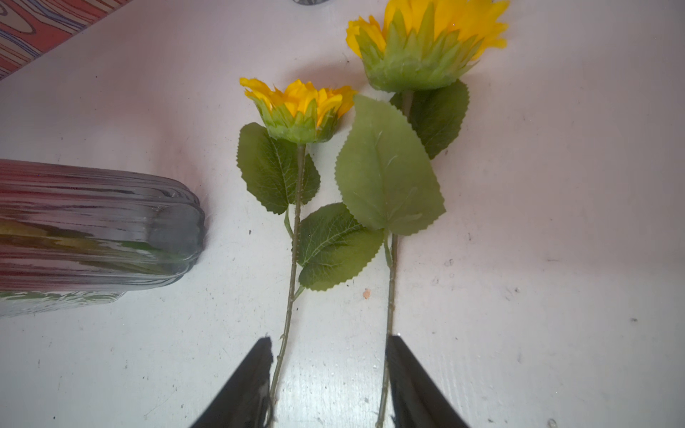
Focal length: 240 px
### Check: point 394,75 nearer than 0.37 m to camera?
yes

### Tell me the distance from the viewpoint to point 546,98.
0.162 m

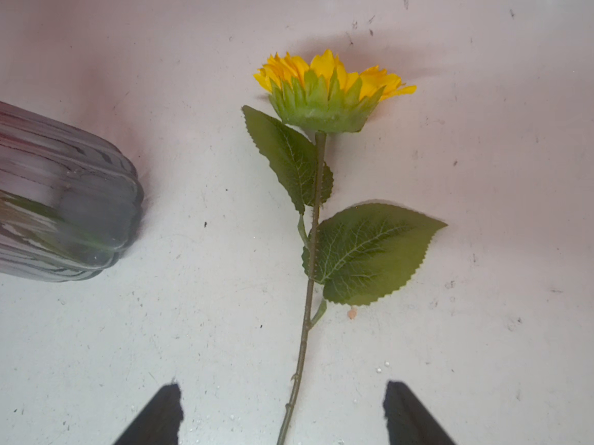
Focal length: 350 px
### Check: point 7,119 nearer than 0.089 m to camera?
no

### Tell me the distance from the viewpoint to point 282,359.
0.235 m

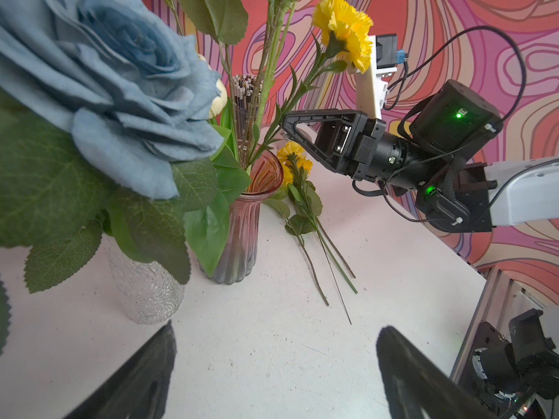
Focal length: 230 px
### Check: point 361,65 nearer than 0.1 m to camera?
no

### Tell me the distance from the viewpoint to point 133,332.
0.327 m

